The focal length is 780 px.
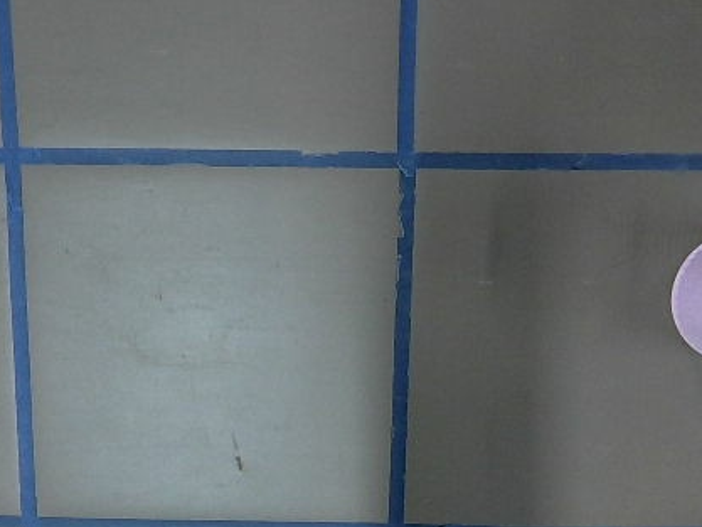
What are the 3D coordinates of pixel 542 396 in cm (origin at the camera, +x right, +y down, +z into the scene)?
(12.1, 8.4, 49.6)

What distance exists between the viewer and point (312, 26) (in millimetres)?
468

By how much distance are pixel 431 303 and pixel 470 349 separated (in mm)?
38

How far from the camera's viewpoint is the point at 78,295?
1.580 ft

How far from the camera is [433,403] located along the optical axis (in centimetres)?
49.5

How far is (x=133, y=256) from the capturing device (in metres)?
0.480

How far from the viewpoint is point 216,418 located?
49.3cm

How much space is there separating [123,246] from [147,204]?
3.0 cm

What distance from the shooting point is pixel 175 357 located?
1.600 feet

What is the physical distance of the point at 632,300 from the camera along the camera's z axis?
490 millimetres

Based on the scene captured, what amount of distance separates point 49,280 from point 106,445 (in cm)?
11.2

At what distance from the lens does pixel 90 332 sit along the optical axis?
0.484m

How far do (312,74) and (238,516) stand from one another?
0.283 metres

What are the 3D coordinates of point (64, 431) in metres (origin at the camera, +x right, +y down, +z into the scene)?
(-0.185, 0.109, 0.491)

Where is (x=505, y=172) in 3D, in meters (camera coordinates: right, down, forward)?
(0.093, -0.055, 0.480)

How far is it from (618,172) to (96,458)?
1.222 feet

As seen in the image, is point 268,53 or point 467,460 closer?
point 268,53

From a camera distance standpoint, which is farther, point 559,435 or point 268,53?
point 559,435

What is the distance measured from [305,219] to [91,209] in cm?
13.1

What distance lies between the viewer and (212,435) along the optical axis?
49.4cm
